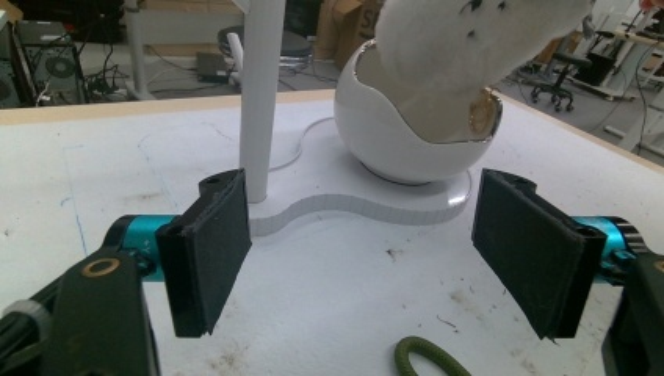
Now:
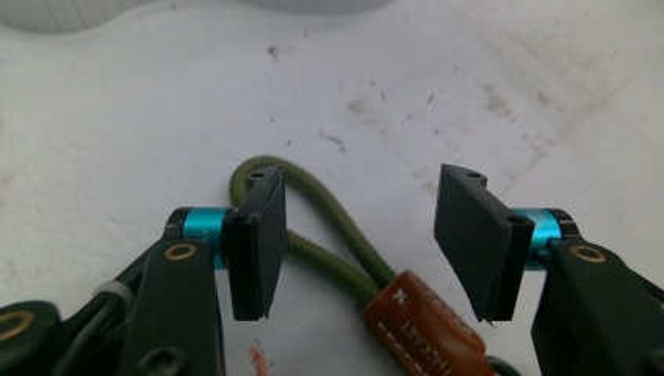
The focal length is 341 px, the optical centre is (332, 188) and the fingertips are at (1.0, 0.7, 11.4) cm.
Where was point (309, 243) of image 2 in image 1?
out of view
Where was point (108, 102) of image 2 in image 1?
[295, 289]
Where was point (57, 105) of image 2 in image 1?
[265, 290]
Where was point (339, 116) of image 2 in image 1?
[447, 305]
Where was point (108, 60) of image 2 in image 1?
[288, 256]
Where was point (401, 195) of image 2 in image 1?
[507, 371]
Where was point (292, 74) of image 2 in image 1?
[407, 270]
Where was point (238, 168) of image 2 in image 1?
[398, 344]
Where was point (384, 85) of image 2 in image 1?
[470, 280]
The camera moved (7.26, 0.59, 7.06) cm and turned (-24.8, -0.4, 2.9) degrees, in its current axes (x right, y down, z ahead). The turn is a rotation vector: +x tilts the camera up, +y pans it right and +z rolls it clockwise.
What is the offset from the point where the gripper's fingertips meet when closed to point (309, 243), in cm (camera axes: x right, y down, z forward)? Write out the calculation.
Same point in image 1: out of view, so can't triangulate
Estimated depth ≈ 11.8 cm
Right of the camera = (x - centre x) * depth / focal length = (309 - 332) * 11.8 / 341 = -0.8 cm
Down from the camera = (y - centre y) * depth / focal length = (243 - 188) * 11.8 / 341 = 1.9 cm
From the fingertips = (right, down, depth) - fingertips = (-0.8, 1.9, 11.8) - (1.0, 0.7, 11.4) = (-1.8, 1.2, 0.4) cm
Between the fingers? maybe
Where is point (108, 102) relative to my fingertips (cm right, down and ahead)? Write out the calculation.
Same point in image 1: (295, 289)
Lens distortion: small
With the camera's turn undone = (295, 289) rotated by (24.8, 0.4, -2.9) degrees = (300, 140)
Shift in x = 300 - 108 = 192 px
Pixels from centre = 300 - 332 = -32 px
Depth = (focal length * move right - pixels from centre * move ahead) / shift = (341 * 7.26 - (-32) * 7.06) / 192 = (2475.66 - (-225.92)) / 192 = 2701.58 / 192 = 14.1 cm
Right of the camera = (x - centre x) * depth / focal length = (108 - 332) * 14.1 / 341 = -9.3 cm
Down from the camera = (y - centre y) * depth / focal length = (102 - 188) * 14.1 / 341 = -3.6 cm
From the fingertips = (right, down, depth) - fingertips = (-9.3, -3.6, 14.1) - (1.0, 0.7, 11.4) = (-10.3, -4.3, 2.7) cm
Between the fingers? no
